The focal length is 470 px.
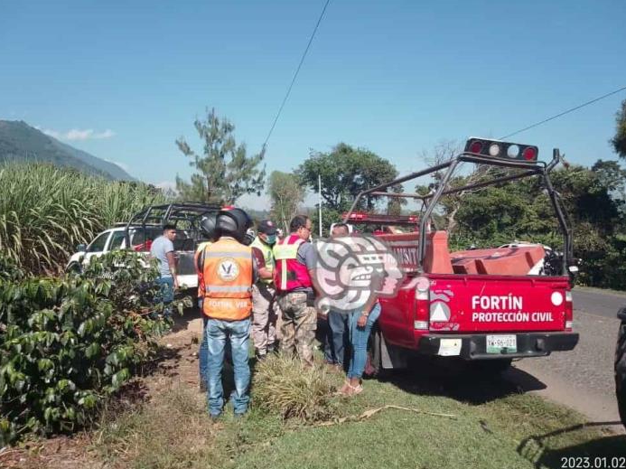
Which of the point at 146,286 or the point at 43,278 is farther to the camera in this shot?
the point at 146,286

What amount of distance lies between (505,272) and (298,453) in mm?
3242

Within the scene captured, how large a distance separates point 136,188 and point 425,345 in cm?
1099

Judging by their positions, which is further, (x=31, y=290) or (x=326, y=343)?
(x=326, y=343)

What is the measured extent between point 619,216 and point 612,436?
1964 cm

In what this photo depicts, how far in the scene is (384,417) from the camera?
13.4 feet

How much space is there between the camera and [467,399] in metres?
4.82

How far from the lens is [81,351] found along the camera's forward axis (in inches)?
140

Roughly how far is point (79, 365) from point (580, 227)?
2096cm

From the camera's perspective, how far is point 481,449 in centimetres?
352

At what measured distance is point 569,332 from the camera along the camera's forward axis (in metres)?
4.78

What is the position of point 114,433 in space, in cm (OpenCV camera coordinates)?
(-147, 147, 346)

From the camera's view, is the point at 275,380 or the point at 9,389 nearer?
the point at 9,389

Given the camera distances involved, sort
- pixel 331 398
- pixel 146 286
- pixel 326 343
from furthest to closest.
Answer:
pixel 326 343 → pixel 146 286 → pixel 331 398

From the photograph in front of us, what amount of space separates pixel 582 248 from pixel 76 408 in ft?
65.0

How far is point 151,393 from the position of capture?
4.54 metres

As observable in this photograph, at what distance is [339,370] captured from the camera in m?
5.43

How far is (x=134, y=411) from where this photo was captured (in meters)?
3.78

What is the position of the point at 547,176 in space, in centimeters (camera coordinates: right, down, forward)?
(252, -62, 500)

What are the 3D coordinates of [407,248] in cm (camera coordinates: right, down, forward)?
(116, 18, 569)

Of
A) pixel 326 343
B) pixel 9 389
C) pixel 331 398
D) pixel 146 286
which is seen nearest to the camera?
pixel 9 389

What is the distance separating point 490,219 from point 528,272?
17.9m

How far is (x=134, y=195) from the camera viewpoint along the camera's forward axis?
1264 centimetres
